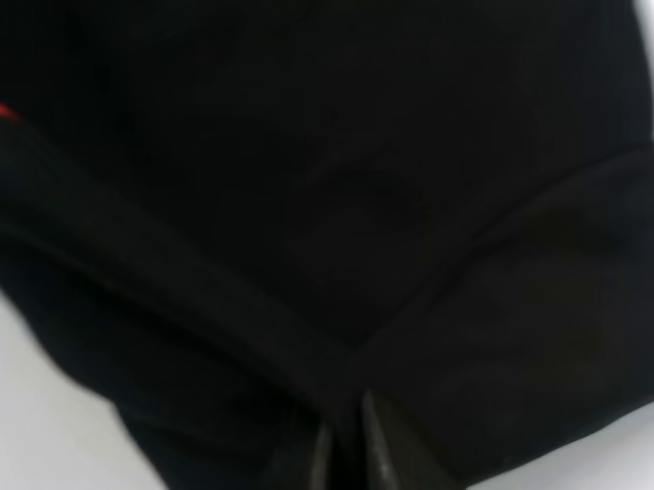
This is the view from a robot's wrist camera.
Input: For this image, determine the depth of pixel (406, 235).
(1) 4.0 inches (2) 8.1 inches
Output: 2
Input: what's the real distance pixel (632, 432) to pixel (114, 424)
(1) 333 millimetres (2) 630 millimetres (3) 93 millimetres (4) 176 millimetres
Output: 4
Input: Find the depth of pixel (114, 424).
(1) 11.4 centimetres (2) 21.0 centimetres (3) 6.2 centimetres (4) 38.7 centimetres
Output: 2
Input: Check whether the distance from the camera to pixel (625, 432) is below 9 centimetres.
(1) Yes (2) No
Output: 2
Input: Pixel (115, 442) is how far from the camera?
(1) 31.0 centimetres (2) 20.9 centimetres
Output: 2
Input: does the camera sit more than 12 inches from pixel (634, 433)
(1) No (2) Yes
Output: 1
